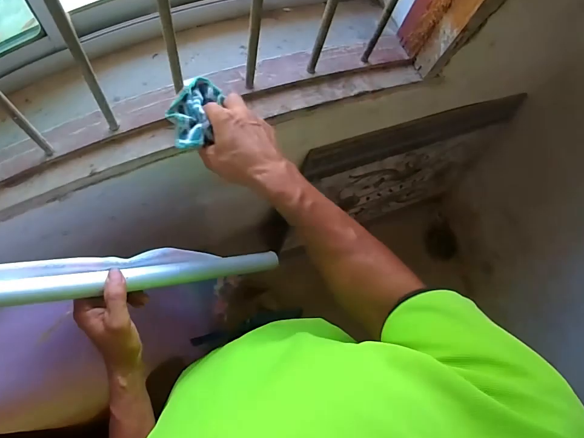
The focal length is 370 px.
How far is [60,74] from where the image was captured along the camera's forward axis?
509mm

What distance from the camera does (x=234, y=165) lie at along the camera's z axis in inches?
16.56

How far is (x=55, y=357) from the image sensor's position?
509mm

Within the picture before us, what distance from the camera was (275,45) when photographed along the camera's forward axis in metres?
0.611

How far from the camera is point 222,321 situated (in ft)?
2.001

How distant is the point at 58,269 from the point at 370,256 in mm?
343

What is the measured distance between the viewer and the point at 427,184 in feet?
4.557

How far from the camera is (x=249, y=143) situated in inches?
16.80

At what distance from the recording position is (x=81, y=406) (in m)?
0.787

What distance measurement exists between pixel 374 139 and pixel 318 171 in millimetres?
158

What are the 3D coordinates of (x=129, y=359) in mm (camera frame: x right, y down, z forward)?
(-177, 161, 371)

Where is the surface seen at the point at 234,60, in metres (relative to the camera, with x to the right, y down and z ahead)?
(-0.083, -0.258, 0.567)

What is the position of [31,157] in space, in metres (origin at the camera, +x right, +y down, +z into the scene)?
(-0.372, -0.094, 0.440)

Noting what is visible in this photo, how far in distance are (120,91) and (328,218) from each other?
15.34 inches

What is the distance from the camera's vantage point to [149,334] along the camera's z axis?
3.170 feet
